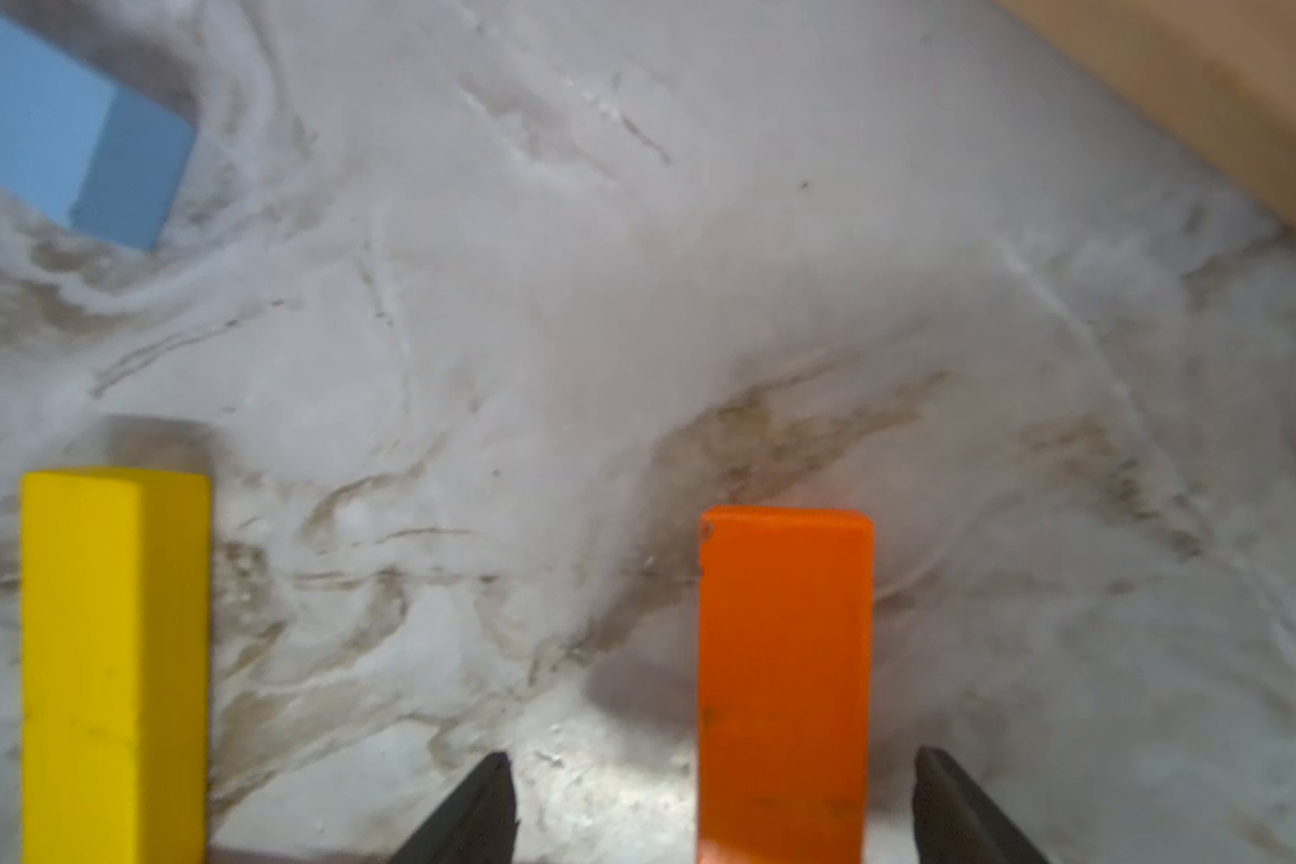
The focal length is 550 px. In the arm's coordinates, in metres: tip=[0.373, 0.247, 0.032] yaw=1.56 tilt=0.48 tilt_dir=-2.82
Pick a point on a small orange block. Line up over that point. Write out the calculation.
Small orange block: at (780, 658)
Going straight down, the gripper lands at: (721, 781)
Error right in the image ≈ 0.010 m
Error up in the image ≈ 0.021 m
Image right, in the arm's axes = (cos(yaw), sin(yaw)) = (cos(1.56), sin(1.56)) = (0.011, 1.000)
Image up, in the arm's axes = (-sin(yaw), cos(yaw)) = (-1.000, 0.011)
Move = error right * image right + error up * image up = 0.010 * (0.011, 1.000) + 0.021 * (-1.000, 0.011) = (-0.021, 0.010) m
New position = tip + move = (0.373, 0.247) + (-0.021, 0.010) = (0.352, 0.257) m
Length of the move = sqrt((-0.021)^2 + 0.010^2) = 0.023 m
Lined up before the move (within 0.02 m)? 0.023 >= 0.02, so no
